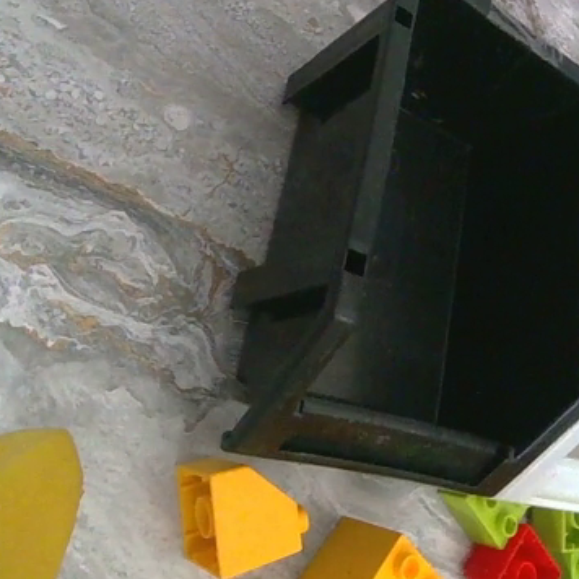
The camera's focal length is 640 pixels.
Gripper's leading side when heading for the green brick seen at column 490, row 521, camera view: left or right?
right

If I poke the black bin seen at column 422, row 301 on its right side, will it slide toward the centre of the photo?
yes

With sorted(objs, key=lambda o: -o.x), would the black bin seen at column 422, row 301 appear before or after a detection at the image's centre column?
before

